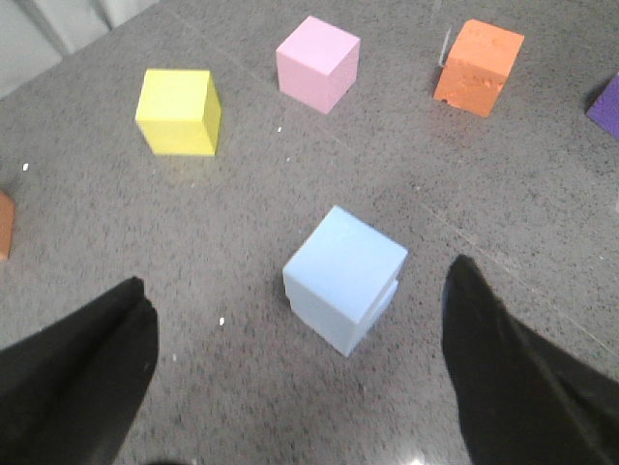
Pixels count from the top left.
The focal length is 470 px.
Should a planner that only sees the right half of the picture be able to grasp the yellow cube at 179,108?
no
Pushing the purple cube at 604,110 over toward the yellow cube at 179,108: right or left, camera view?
left
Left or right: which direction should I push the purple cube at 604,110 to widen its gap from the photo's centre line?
right
